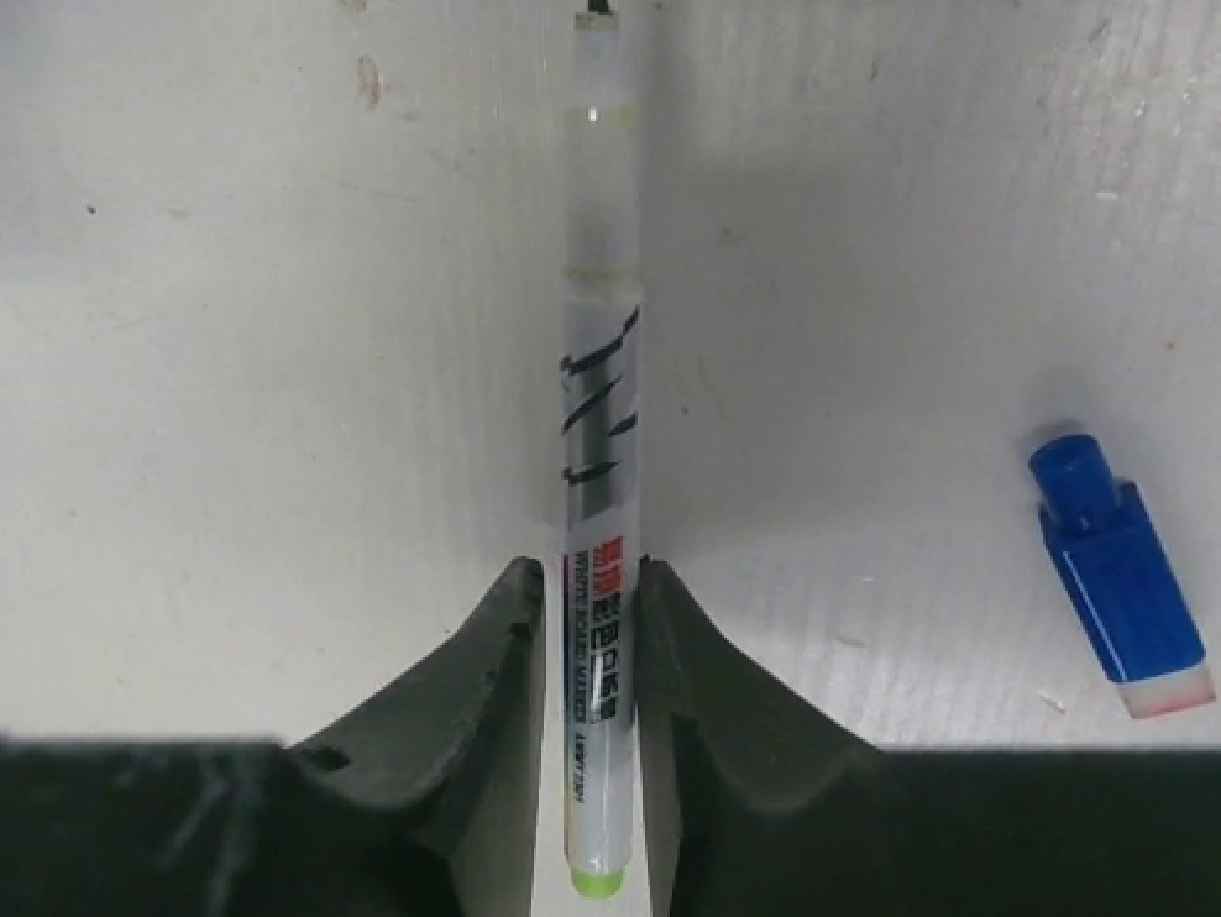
Operator: Please, the length of the blue cap? Round it.
Robot: 3 cm
Operator: How far is the blue cap from where the picture was taken? Round it.
Robot: 12 cm
